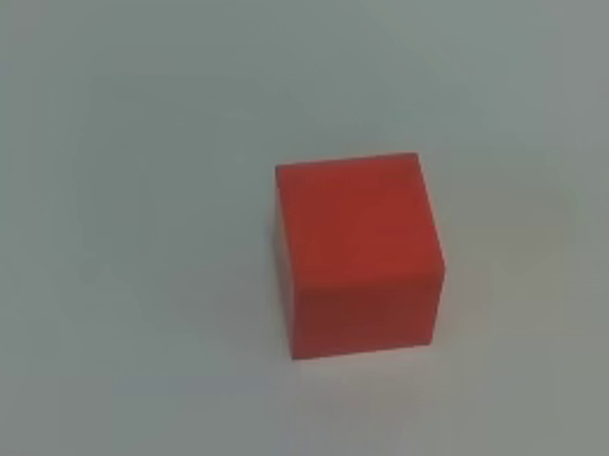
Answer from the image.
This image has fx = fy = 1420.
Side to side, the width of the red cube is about 40 mm.
